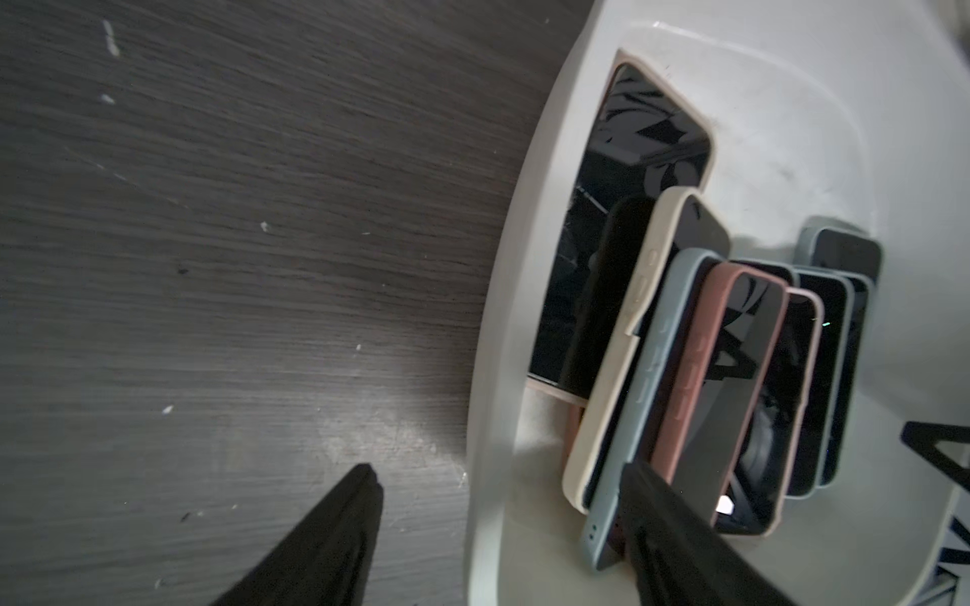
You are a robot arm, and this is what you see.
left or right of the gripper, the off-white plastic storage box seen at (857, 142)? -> right
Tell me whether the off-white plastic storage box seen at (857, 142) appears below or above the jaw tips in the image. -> above
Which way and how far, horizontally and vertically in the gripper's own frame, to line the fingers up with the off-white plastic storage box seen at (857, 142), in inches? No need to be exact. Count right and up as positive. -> (9, 3)
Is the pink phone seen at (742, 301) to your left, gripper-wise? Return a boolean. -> false
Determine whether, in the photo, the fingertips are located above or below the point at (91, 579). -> above
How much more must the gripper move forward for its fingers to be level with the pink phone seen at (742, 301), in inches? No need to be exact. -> 3
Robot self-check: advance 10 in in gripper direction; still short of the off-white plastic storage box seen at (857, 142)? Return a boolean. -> false
